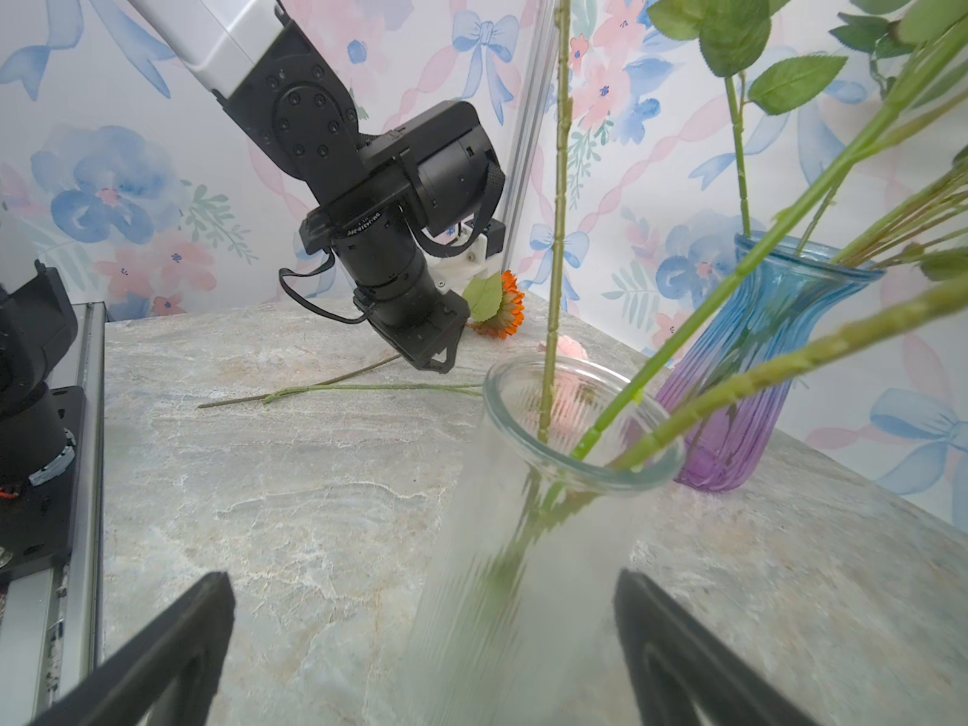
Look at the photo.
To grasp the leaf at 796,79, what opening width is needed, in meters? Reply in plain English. The real width of the leaf at 796,79 is roughly 0.03 m.
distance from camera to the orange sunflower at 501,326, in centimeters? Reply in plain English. Seen from the camera, the orange sunflower at 501,326 lies at a depth of 62 cm.
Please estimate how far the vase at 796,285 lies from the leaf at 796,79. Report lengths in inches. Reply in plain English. A string stretched from the vase at 796,285 to the leaf at 796,79 would measure 5 in.
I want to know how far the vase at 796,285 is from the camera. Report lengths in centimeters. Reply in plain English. In camera coordinates, the vase at 796,285 has a depth of 32 cm.
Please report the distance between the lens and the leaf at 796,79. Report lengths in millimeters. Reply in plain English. The distance from the camera to the leaf at 796,79 is 291 mm.
